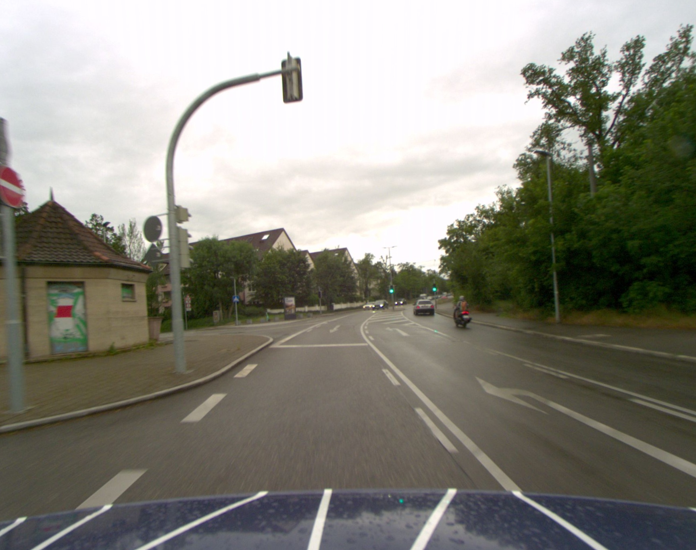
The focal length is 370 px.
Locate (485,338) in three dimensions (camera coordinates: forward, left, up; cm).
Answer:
(1487, -545, -259)

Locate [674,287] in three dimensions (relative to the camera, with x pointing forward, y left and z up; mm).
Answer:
(14139, -11889, -520)

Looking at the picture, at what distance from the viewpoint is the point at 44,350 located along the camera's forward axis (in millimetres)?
8905

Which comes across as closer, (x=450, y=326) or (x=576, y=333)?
(x=576, y=333)

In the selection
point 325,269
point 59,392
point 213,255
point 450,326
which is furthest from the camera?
point 325,269

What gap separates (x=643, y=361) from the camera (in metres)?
9.15

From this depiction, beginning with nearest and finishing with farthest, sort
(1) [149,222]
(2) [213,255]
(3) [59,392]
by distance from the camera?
1. (3) [59,392]
2. (1) [149,222]
3. (2) [213,255]

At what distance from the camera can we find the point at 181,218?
26.7ft

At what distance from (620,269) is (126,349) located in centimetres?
1804

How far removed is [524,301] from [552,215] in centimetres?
950

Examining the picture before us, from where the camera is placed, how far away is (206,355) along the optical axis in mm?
10911

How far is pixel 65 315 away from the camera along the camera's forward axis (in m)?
9.56

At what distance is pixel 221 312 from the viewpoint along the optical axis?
44.4 m

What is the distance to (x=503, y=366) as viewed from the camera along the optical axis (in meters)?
8.96

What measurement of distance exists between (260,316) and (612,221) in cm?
3802

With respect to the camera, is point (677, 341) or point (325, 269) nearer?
point (677, 341)

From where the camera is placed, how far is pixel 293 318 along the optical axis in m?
39.4

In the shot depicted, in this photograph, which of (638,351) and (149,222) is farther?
(638,351)

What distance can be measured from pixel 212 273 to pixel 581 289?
37323mm

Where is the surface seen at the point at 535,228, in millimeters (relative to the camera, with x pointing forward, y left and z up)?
(20965, -10138, 2438)

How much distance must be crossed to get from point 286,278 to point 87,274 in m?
38.4

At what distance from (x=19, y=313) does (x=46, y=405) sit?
4.58m

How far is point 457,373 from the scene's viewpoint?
809 cm
